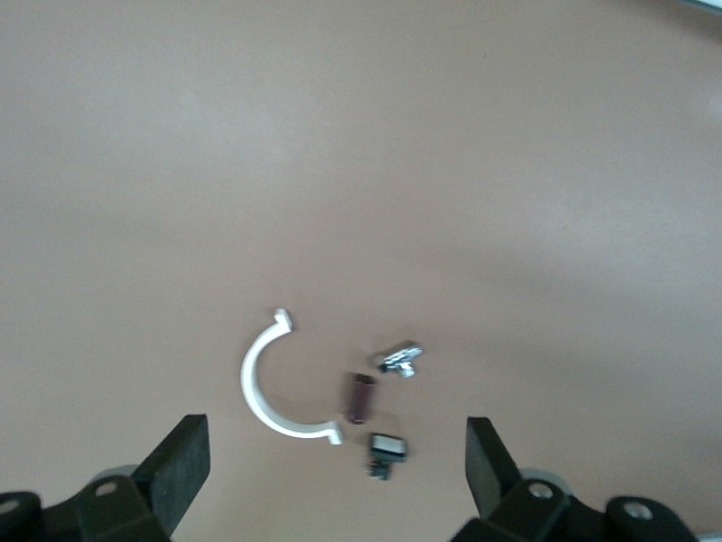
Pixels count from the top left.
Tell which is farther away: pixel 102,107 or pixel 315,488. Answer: Depth comparison of pixel 102,107 and pixel 315,488: the farther is pixel 315,488.
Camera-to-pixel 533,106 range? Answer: In camera coordinates, pixel 533,106 has a depth of 529 millimeters.
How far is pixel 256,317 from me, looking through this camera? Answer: The camera sees pixel 256,317 at a depth of 588 millimeters.
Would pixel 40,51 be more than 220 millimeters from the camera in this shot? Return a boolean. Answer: true
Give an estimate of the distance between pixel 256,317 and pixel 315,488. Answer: Taking depth into account, pixel 256,317 and pixel 315,488 are 269 millimeters apart.
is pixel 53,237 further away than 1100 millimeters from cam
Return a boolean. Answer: false
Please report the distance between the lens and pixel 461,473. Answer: The distance between the lens and pixel 461,473 is 628 millimeters.
